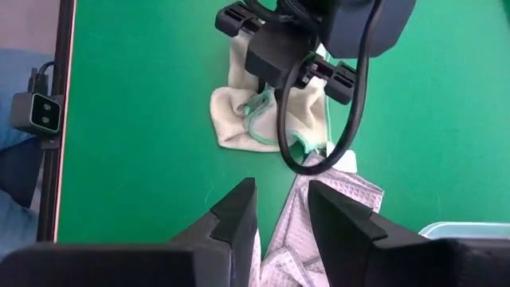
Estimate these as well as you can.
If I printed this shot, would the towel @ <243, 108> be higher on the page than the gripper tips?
Yes.
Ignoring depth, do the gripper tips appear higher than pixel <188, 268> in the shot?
Yes.
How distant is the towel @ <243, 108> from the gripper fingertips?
Around 0.256 m to the towel @ <243, 108>.
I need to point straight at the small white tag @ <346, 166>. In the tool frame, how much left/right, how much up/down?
Shift 0.110 m to the right and 0.095 m down.
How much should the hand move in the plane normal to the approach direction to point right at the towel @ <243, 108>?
To line the gripper up with the towel @ <243, 108> in its own frame, it should move 0.030 m to the left and 0.023 m down.
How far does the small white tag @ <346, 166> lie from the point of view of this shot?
Looks like 0.350 m.
